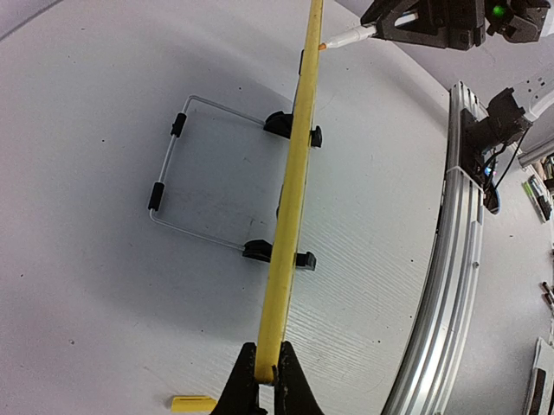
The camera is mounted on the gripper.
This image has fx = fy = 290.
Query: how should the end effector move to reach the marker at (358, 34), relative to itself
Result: 5.9 cm right, then 11.6 cm up, then 14.1 cm forward
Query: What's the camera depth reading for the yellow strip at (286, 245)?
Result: 7.7 cm
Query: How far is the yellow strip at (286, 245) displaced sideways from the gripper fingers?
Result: 0.4 cm right
